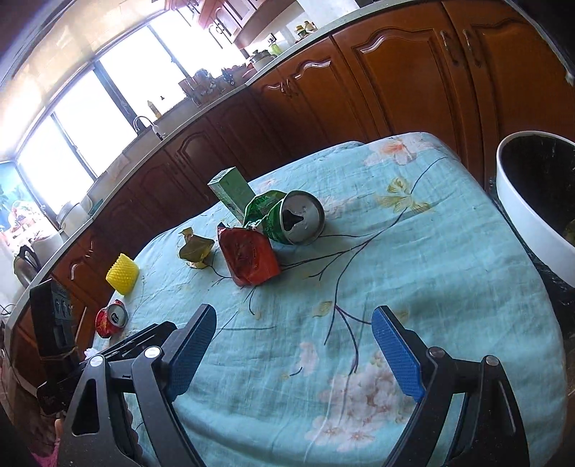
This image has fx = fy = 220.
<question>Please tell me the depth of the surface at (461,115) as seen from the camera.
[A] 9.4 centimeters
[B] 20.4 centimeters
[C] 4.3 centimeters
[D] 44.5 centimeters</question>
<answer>D</answer>
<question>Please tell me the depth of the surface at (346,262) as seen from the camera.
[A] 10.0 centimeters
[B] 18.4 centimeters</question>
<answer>B</answer>
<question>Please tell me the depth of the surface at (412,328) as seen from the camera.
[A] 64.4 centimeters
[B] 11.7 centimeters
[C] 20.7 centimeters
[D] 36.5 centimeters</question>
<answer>B</answer>
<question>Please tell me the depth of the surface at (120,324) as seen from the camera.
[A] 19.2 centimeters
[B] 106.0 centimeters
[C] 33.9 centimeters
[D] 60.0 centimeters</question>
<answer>C</answer>
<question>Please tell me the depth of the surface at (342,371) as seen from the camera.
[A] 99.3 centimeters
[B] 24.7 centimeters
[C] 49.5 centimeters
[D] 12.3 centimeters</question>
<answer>D</answer>
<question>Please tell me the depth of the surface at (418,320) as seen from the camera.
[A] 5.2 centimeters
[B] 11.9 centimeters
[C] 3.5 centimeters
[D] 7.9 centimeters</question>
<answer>B</answer>
